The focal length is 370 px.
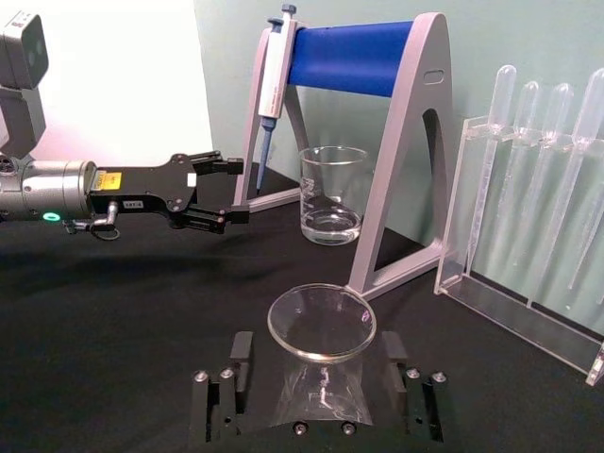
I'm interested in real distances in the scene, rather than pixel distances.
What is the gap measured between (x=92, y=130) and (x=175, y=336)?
2.523 feet

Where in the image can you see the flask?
(321, 326)

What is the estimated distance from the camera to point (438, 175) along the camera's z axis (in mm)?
409

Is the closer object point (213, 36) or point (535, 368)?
point (535, 368)

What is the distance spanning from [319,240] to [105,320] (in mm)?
270

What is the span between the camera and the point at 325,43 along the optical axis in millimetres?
422

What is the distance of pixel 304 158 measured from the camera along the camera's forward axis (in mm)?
506

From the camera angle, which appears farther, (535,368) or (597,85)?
(535,368)

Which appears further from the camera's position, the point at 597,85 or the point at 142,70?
the point at 142,70

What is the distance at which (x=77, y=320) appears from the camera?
1.221ft

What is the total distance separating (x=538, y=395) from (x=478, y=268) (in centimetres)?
17.5

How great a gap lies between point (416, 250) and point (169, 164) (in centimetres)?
32.4

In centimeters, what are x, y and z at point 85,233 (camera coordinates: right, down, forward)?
(-31.4, 1.0, 54.1)

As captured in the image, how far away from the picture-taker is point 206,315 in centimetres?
37.6

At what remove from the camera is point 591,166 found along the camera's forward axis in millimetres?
310

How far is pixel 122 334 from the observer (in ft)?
1.16

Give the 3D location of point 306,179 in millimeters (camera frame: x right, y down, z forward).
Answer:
(8, -61, 482)

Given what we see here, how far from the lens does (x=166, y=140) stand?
1.01 meters
